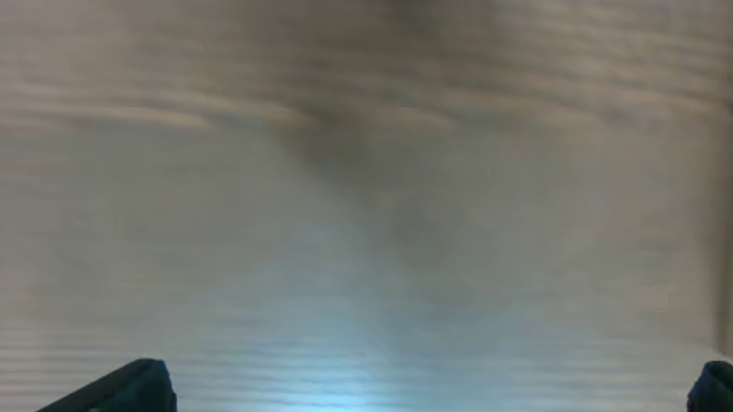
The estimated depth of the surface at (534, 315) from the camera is 11.9 inches.
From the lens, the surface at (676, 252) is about 11.9 inches away.
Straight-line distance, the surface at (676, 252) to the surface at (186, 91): 11.6 inches.
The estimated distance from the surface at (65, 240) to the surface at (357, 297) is 6.3 inches.
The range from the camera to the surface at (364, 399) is 11.8 inches.
